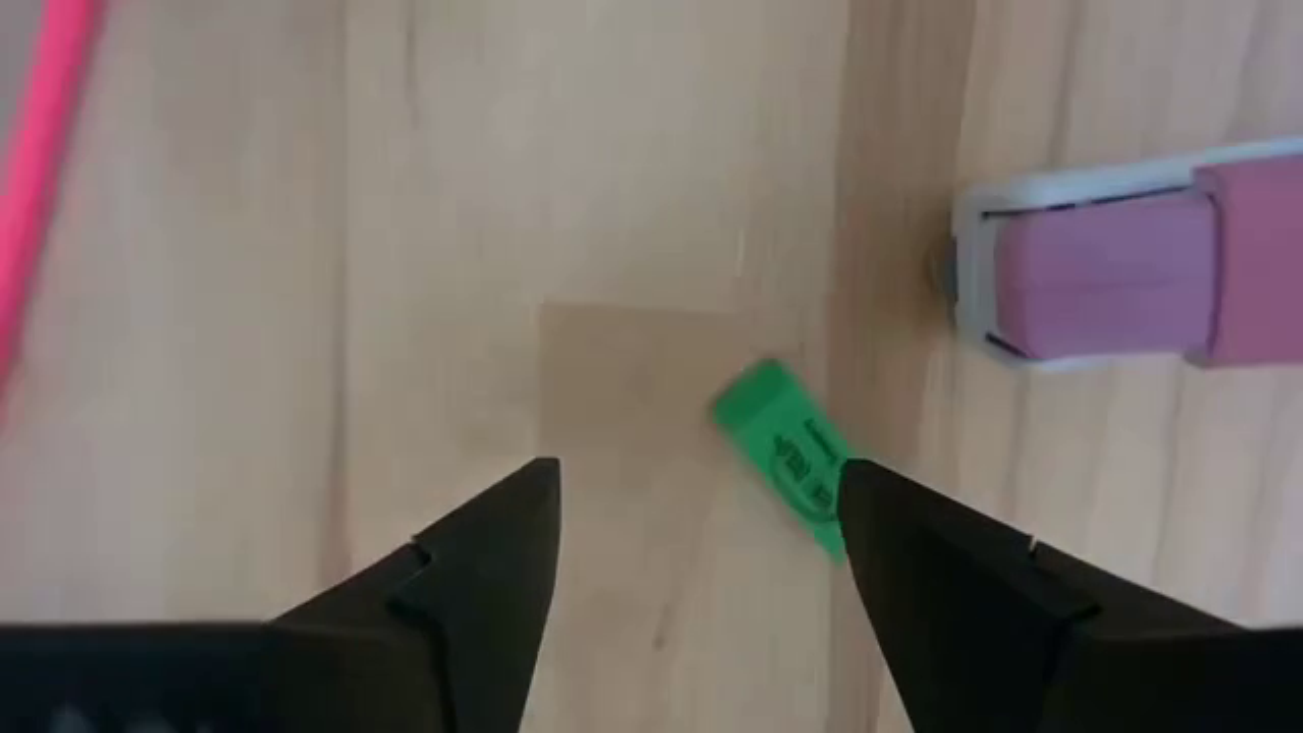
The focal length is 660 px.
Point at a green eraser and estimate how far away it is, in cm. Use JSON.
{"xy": [784, 453], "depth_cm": 15.6}
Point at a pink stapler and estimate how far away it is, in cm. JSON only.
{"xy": [1141, 257], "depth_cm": 10.8}
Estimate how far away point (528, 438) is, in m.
0.158
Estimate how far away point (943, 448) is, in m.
0.159
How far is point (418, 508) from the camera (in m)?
0.161
